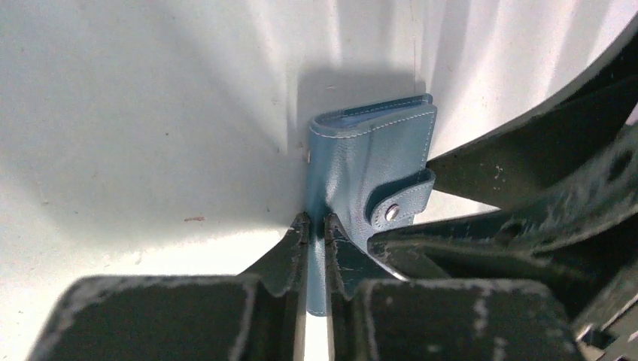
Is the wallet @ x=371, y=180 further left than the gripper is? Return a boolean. False
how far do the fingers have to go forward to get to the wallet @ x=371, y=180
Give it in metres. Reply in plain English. Ignoring sideways offset, the wallet @ x=371, y=180 is ahead of the fingertips along the gripper's pointing direction by 0.015 metres.
